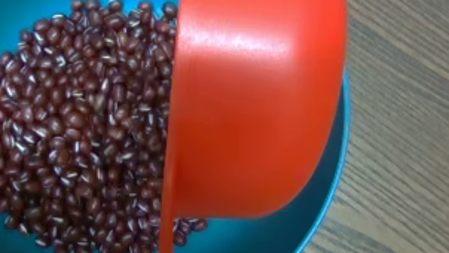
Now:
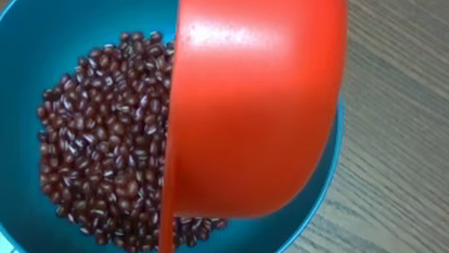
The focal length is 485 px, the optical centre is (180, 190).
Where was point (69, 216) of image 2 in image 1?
[20, 227]
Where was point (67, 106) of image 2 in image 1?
[11, 93]
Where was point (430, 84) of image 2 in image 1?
[417, 54]
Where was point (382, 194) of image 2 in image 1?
[369, 178]
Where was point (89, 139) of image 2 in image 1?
[41, 133]
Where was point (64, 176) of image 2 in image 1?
[12, 179]
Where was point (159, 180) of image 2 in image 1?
[125, 180]
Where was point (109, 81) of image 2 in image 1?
[61, 60]
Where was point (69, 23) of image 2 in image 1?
out of view
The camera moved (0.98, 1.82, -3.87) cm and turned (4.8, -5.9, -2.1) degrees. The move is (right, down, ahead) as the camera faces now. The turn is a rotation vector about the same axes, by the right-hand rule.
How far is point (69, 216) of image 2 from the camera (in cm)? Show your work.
In image 1: (20, 227)
Lens distortion: small
With the camera's turn undone = (20, 227) rotated by (-4.8, 5.9, 2.1) degrees = (71, 262)
Shift in y = 262 - 216 = 46 px
Pixels from centre = 262 - 190 = 72 px
Depth = (focal length * move down - pixels from centre * move ahead) / shift = (485 * 1.82 - 72 * (-3.87)) / 46 = (882.7 - (-278.64)) / 46 = 1161.34 / 46 = 25.2 cm
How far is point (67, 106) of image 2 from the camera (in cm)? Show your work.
In image 1: (11, 93)
Lens distortion: small
With the camera's turn undone = (11, 93) rotated by (-4.8, 5.9, 2.1) degrees = (70, 132)
Shift in y = 132 - 106 = 26 px
Pixels from centre = 132 - 190 = -58 px
Depth = (focal length * move down - pixels from centre * move ahead) / shift = (485 * 1.82 - (-58) * (-3.87)) / 26 = (882.7 - 224.46) / 26 = 658.24 / 26 = 25.3 cm
